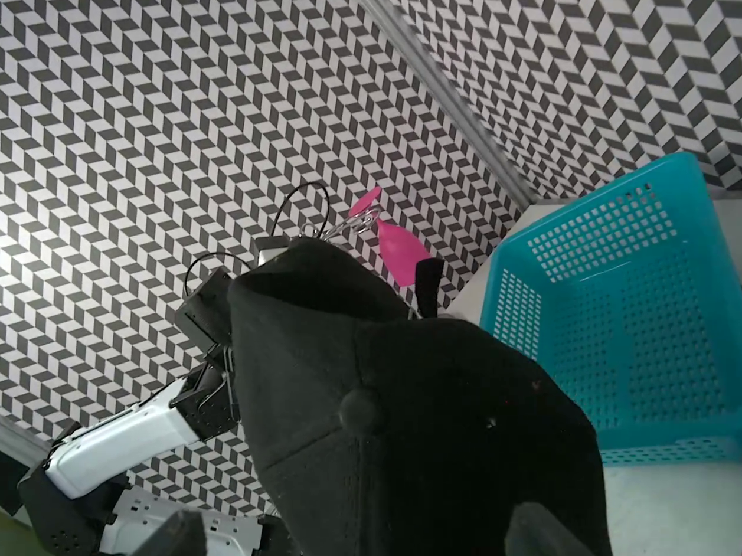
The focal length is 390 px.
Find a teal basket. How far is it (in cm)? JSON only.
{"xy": [614, 291], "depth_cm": 54.6}
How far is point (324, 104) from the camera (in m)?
0.732
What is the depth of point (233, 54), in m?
0.681
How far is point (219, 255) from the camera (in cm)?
74.2
